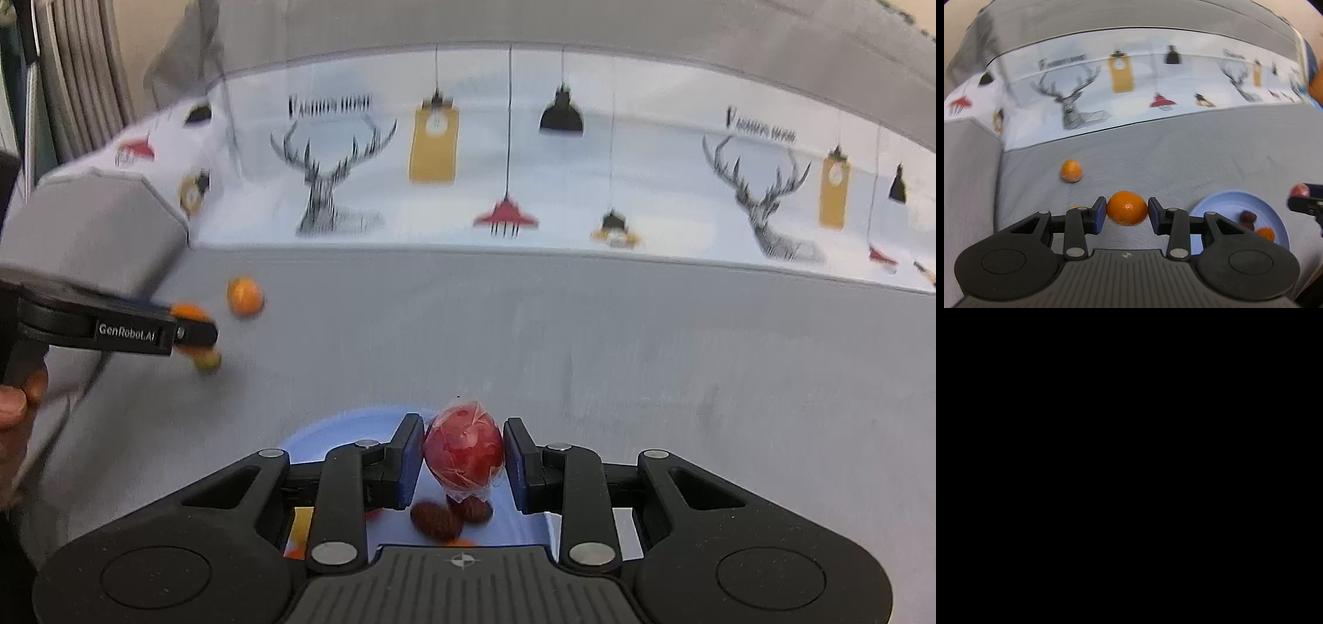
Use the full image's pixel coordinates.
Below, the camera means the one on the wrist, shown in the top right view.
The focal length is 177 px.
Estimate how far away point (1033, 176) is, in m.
0.313
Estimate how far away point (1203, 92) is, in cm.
51.9
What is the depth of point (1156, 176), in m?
0.317
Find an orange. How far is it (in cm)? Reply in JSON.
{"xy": [1127, 208], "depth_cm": 14.5}
